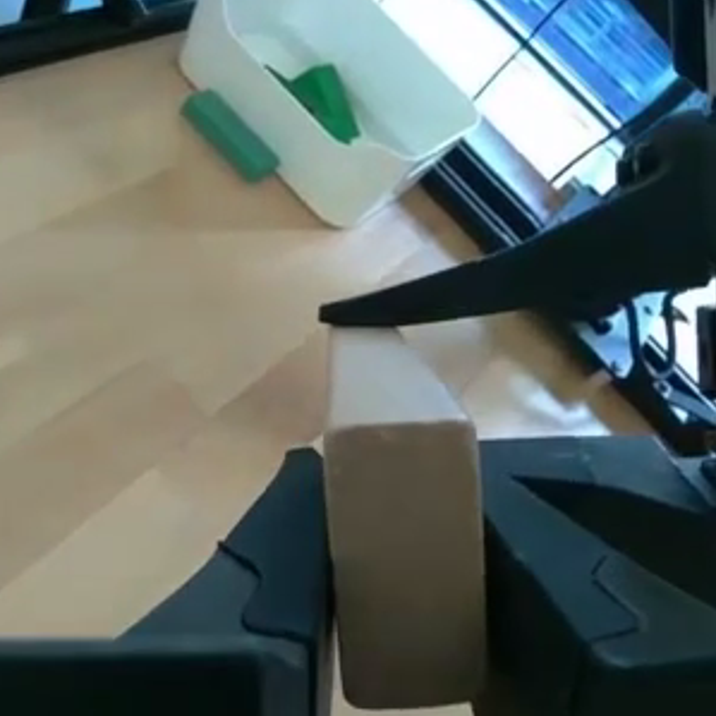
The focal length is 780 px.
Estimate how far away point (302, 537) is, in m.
0.08
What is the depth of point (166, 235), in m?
0.48
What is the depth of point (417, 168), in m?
0.56
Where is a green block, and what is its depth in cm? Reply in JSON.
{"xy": [211, 116], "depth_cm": 54.1}
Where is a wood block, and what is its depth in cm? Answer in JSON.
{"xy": [403, 451], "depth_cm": 7.6}
